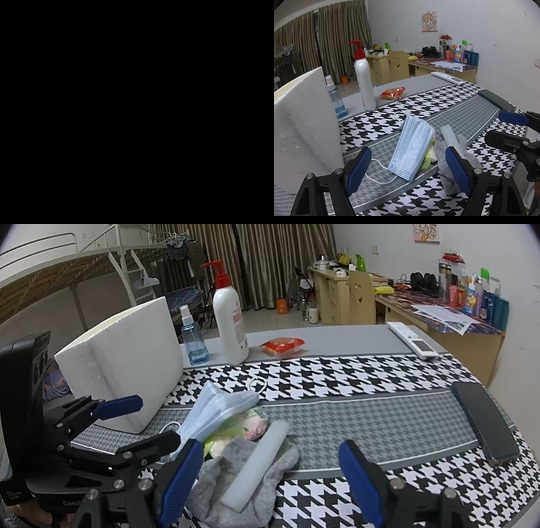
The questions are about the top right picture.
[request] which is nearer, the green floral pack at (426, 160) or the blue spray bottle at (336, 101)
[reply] the green floral pack
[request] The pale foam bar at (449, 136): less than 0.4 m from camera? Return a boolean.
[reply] true
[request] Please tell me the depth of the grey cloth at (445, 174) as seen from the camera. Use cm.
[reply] The camera is 13.4 cm from the grey cloth at (445, 174).
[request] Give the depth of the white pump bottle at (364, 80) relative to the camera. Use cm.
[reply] 26.6 cm from the camera.
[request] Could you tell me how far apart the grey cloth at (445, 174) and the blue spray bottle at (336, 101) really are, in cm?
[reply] Approximately 31.1 cm.
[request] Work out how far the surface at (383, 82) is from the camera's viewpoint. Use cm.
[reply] Depth: 182.2 cm.
